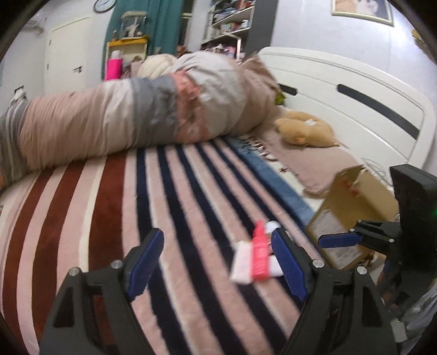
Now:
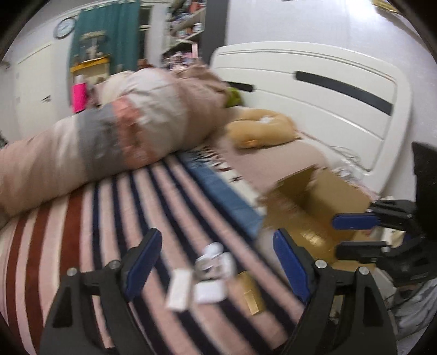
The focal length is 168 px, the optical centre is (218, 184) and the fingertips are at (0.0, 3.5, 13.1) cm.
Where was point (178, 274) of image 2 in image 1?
[241, 246]
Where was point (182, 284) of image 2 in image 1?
[247, 255]
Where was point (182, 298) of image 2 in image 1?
[249, 270]
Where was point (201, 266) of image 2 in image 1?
[266, 240]
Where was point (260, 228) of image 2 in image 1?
[309, 214]
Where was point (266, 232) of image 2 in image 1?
[318, 218]
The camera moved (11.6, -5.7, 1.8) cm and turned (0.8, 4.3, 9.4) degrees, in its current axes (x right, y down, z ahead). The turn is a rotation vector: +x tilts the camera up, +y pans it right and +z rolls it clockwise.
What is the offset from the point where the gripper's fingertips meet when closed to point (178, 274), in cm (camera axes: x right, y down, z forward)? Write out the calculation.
Same point in image 1: (241, 246)
Lens distortion: too large to triangulate
Depth ≈ 27.9 cm
Right of the camera ≈ -7.5 cm
Down from the camera ≈ 16.8 cm
Offset = (right, down, depth) − fingertips = (-7.5, 16.8, 27.9) − (0.0, 3.5, 13.1) = (-7.5, 13.3, 14.8) cm
Would the fingertips close on that exact spot? no
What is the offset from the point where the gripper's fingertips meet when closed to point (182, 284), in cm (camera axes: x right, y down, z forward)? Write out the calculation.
Same point in image 1: (247, 255)
Lens distortion: too large to triangulate
Depth ≈ 26.0 cm
Right of the camera ≈ -6.4 cm
Down from the camera ≈ 17.9 cm
Offset = (right, down, depth) − fingertips = (-6.4, 17.9, 26.0) − (0.0, 3.5, 13.1) = (-6.4, 14.4, 12.9) cm
Would the fingertips close on that exact spot? no
